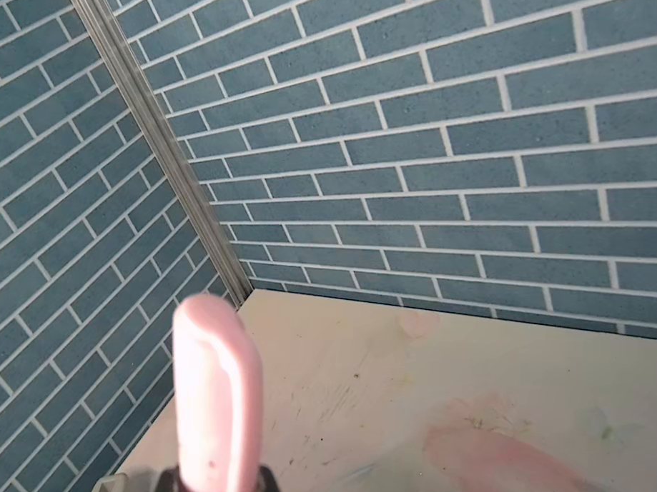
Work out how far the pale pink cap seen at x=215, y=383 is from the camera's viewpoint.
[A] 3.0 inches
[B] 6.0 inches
A
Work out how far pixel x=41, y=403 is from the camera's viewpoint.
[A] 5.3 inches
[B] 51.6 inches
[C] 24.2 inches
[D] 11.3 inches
C
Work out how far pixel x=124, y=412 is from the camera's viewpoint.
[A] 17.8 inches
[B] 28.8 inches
B
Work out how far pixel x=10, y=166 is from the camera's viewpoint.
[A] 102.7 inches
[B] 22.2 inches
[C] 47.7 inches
B
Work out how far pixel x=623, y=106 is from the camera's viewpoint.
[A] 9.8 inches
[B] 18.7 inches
B
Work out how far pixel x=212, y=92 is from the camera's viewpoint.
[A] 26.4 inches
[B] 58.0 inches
A
